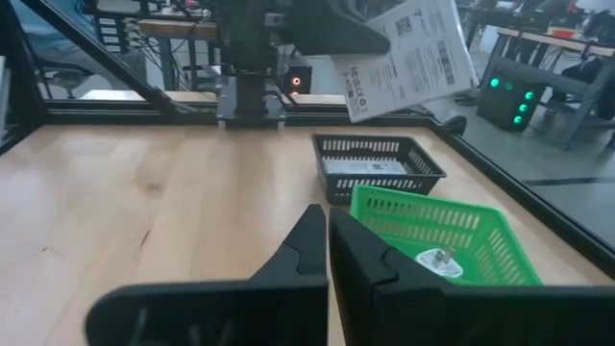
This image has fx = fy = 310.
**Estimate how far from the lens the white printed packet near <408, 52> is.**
11in, roughly.

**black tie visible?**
no

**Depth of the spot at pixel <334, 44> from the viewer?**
Depth: 12in.

